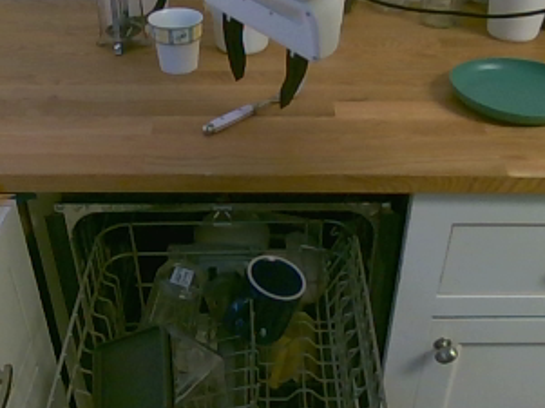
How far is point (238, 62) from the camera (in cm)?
96.2
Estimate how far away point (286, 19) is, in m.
0.83
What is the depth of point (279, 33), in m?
0.86
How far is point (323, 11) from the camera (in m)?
0.80
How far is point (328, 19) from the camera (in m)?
0.81
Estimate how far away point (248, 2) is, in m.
0.87
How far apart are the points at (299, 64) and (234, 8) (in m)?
0.11
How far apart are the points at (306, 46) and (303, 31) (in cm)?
1.7
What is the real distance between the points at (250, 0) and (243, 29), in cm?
7.1
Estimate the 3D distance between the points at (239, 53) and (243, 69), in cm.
3.0
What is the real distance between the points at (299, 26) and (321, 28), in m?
0.03
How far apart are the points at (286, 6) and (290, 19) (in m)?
0.01
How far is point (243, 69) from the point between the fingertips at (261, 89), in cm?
4.1
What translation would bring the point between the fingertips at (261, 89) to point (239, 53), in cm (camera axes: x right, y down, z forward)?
-2.9, -4.5, -1.2
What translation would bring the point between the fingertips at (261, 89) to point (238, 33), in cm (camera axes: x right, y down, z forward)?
-3.1, -6.4, -3.8
